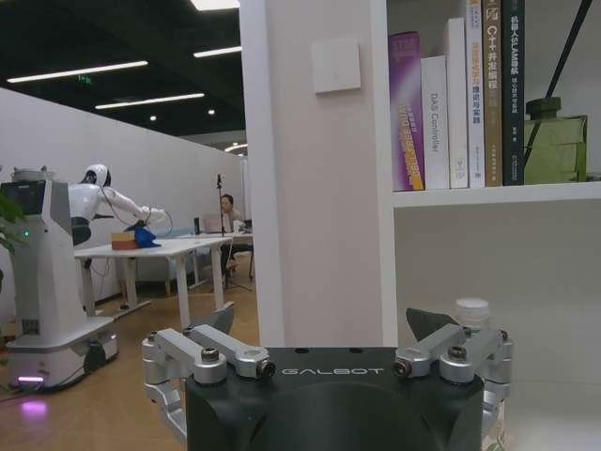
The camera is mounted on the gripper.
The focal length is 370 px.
Please give distance of the spot at pixel x=120, y=108 from the spot at pixel x=93, y=53. (Unit: metres) Roughly is fine. Number only.

1.1

Please give distance of the spot at pixel x=26, y=33 from the spot at pixel x=575, y=81. (Unit: metres) Roughly is fine. Number only.

7.2

Please give distance of the spot at pixel x=35, y=138 from the spot at pixel x=135, y=20. (Unit: metres) Roughly is fine. Number only.

2.3

Which is further into the scene, the spot at pixel x=202, y=53 or the spot at pixel x=35, y=138?

spot at pixel x=202, y=53

